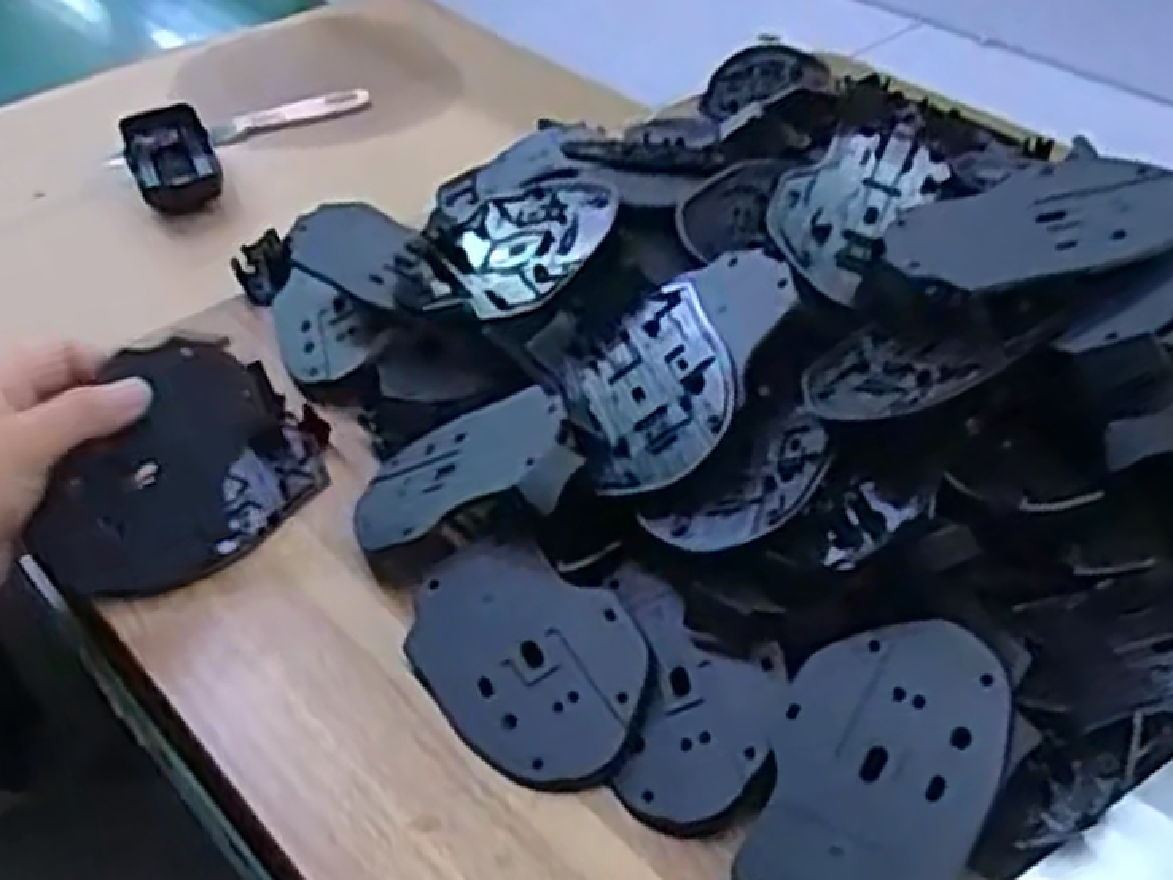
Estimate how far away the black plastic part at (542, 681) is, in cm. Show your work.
Endpoints: (529, 544), (529, 788)
Actual size ≈ 9.1 cm
Size in the image = 788 − 544 = 244 px
Focal length ≈ 1270 px
Depth = focal length × actual size / size in the image = 1270 × 9.1 / 244 = 47.4 cm
